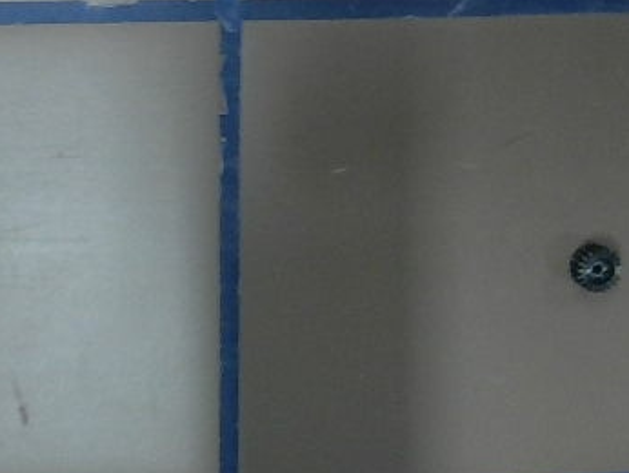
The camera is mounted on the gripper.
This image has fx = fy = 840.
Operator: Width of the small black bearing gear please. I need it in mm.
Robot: 24 mm
